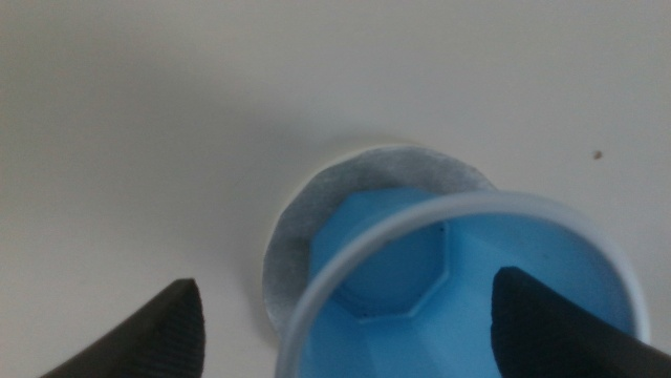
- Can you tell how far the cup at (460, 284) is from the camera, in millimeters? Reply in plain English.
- Looks like 160 millimetres.
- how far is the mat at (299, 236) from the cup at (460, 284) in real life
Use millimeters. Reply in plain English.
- I get 58 millimetres.
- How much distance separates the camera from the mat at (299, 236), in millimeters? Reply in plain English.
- 147 millimetres.
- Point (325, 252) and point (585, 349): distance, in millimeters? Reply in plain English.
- The distance is about 84 millimetres.
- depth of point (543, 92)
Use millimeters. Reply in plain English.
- Approximately 158 millimetres.
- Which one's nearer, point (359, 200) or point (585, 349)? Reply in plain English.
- That's point (585, 349).
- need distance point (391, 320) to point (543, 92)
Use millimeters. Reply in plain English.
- I get 92 millimetres.
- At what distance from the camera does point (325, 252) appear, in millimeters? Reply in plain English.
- It's about 150 millimetres away.
